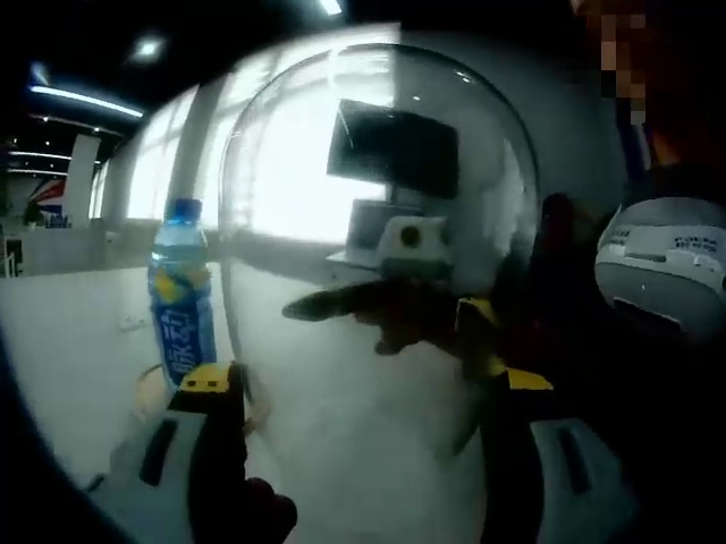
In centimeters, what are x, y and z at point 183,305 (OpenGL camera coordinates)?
(-16.1, -3.5, -16.1)

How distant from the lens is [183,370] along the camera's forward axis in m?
0.165

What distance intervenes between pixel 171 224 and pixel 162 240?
0.65 inches

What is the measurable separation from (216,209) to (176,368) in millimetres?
1882

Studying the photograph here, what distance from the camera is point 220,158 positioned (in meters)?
1.600

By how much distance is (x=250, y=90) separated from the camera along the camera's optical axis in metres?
1.505

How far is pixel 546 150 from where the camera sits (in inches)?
36.97

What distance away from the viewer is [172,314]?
155mm

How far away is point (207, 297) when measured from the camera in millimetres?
189

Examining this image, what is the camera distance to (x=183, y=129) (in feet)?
5.809

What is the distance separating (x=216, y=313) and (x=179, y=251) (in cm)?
43.1

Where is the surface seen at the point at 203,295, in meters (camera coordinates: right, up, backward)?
(-0.152, -0.028, -0.182)

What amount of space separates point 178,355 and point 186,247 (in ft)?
0.336

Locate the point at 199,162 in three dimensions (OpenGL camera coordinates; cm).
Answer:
(-158.5, 95.5, -168.0)

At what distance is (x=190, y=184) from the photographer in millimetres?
1720

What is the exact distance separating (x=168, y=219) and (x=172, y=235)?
1.9 centimetres

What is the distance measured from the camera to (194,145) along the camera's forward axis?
1703mm
